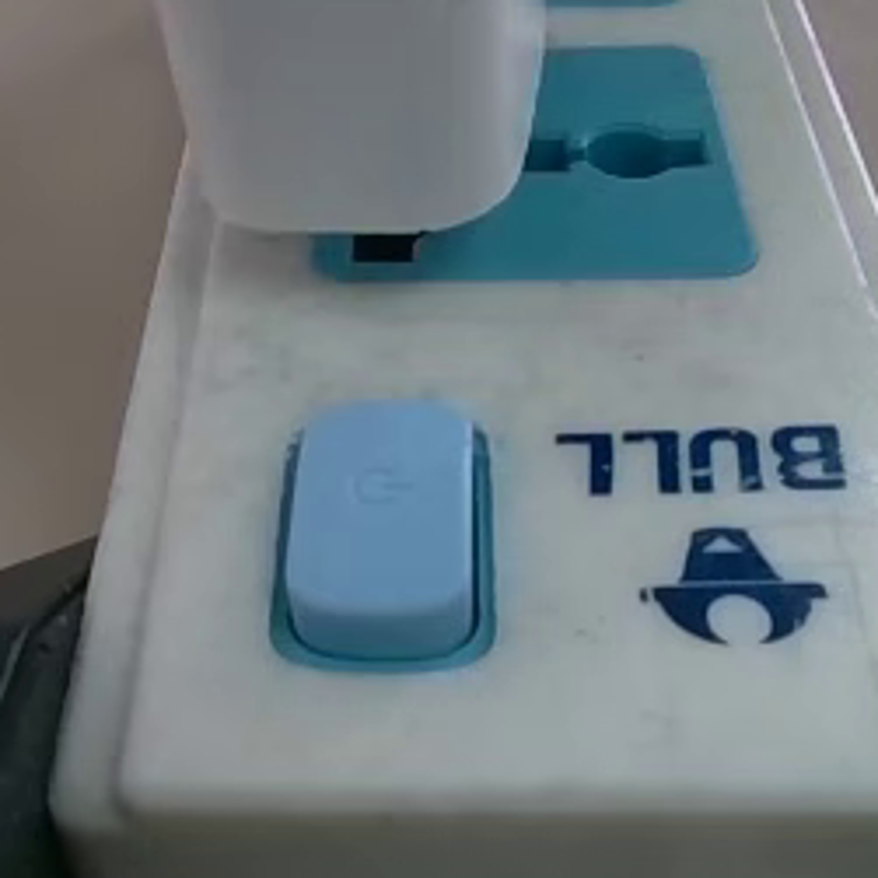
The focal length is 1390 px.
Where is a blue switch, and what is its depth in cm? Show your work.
Location: (379, 529)
Endpoints: (285, 531), (477, 531)
Size in the image = 477 − 285 = 192 px
Actual size ≈ 1.1 cm
Depth = focal length × actual size ÷ size in the image = 1390 × 1.1 ÷ 192 = 8.0 cm
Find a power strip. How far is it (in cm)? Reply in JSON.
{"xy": [753, 739], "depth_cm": 7.5}
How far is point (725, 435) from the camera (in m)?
0.091
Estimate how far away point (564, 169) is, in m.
0.115
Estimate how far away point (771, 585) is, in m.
0.082
